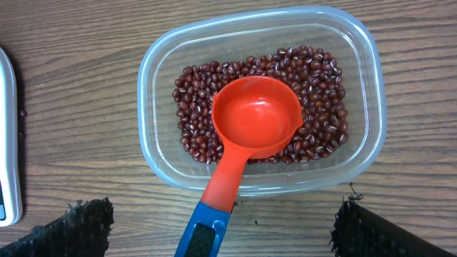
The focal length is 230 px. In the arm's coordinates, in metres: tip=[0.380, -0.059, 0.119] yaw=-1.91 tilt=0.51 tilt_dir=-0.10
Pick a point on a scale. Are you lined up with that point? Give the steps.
Scale: pixel (10, 190)
Where the gripper would land: (236, 190)
Offset right in the image ≈ -0.243 m
Offset up in the image ≈ -0.022 m
Image right, in the arm's axes = (cos(yaw), sin(yaw)) = (cos(-1.91), sin(-1.91)) = (-0.333, -0.943)
Image up, in the arm's axes = (-sin(yaw), cos(yaw)) = (0.943, -0.333)
Move = offset right × image right + offset up × image up = -0.243 × (-0.333, -0.943) + (-0.022) × (0.943, -0.333) = (0.060, 0.236) m
Goal = tip + move = (0.380, -0.059) + (0.060, 0.236) = (0.440, 0.177) m
Length of the move = √(0.060² + 0.236²) = 0.244 m
Lined up (within 0.02 m)? 0.244 ≥ 0.02, so no
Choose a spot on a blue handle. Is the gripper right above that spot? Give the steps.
Blue handle: pixel (208, 221)
Where the gripper would land: (236, 190)
Offset right in the image ≈ -0.015 m
Offset up in the image ≈ -0.017 m
Image right, in the arm's axes = (cos(yaw), sin(yaw)) = (cos(-1.91), sin(-1.91)) = (-0.333, -0.943)
Image up, in the arm's axes = (-sin(yaw), cos(yaw)) = (0.943, -0.333)
Move = offset right × image right + offset up × image up = -0.015 × (-0.333, -0.943) + (-0.017) × (0.943, -0.333) = (-0.011, 0.020) m
Goal = tip + move = (0.380, -0.059) + (-0.011, 0.020) = (0.369, -0.039) m
Length of the move = √((-0.011)² + 0.020²) = 0.023 m
Lined up (within 0.02 m)? 0.023 ≥ 0.02, so no
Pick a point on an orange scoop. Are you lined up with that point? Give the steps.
Orange scoop: pixel (255, 115)
Where the gripper would land: (236, 190)
Offset right in the image ≈ 0.012 m
Offset up in the image ≈ 0.050 m
Image right, in the arm's axes = (cos(yaw), sin(yaw)) = (cos(-1.91), sin(-1.91)) = (-0.333, -0.943)
Image up, in the arm's axes = (-sin(yaw), cos(yaw)) = (0.943, -0.333)
Move = offset right × image right + offset up × image up = 0.012 × (-0.333, -0.943) + 0.050 × (0.943, -0.333) = (0.043, -0.028) m
Goal = tip + move = (0.380, -0.059) + (0.043, -0.028) = (0.423, -0.087) m
Length of the move = √(0.043² + (-0.028)²) = 0.051 m
Lined up (within 0.02 m)? 0.051 ≥ 0.02, so no
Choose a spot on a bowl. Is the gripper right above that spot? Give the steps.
Bowl: pixel (226, 38)
Where the gripper would land: (236, 190)
Offset right in the image ≈ -0.009 m
Offset up in the image ≈ 0.103 m
Image right, in the arm's axes = (cos(yaw), sin(yaw)) = (cos(-1.91), sin(-1.91)) = (-0.333, -0.943)
Image up, in the arm's axes = (-sin(yaw), cos(yaw)) = (0.943, -0.333)
Move = offset right × image right + offset up × image up = -0.009 × (-0.333, -0.943) + 0.103 × (0.943, -0.333) = (0.100, -0.026) m
Goal = tip + move = (0.380, -0.059) + (0.100, -0.026) = (0.480, -0.085) m
Length of the move = √(0.100² + (-0.026)²) = 0.103 m
Lined up (within 0.02 m)? 0.103 ≥ 0.02, so no
